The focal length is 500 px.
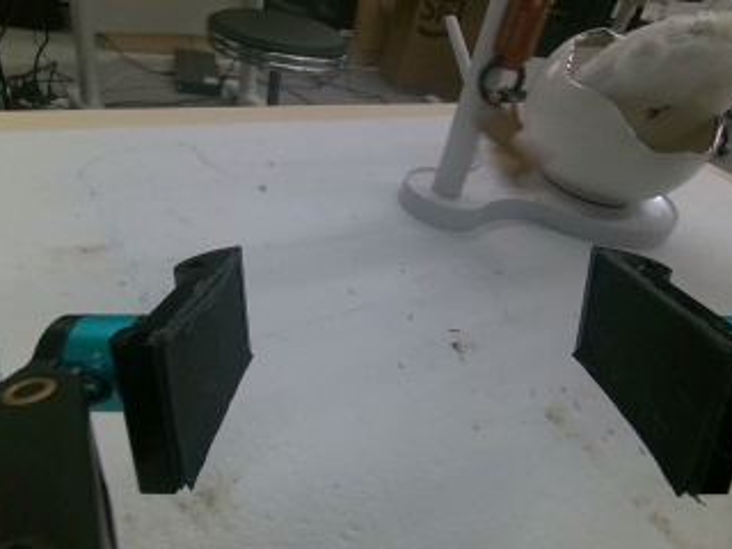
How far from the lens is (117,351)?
7.1 cm

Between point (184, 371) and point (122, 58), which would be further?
point (122, 58)

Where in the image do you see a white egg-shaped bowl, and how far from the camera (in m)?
(607, 142), 0.321 m

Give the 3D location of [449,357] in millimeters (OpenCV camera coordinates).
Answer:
(38, 38, 227)

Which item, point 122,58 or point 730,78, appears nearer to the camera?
point 730,78

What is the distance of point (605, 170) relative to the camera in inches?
13.21

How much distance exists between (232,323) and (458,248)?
0.739 ft

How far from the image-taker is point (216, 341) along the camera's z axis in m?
0.09

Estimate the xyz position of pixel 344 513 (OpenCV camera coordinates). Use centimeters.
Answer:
(-0.7, 7.7, 16.0)

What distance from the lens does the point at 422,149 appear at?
16.36 inches

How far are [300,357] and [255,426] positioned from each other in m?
0.04

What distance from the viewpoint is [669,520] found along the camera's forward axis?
0.18m

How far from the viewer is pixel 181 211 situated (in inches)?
10.68

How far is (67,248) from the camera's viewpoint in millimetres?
229

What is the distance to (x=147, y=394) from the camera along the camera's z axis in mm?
73

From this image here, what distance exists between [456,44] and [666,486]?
0.26 meters

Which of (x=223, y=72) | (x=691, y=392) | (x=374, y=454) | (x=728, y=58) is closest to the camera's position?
(x=691, y=392)

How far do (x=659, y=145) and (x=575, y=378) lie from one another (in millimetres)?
217
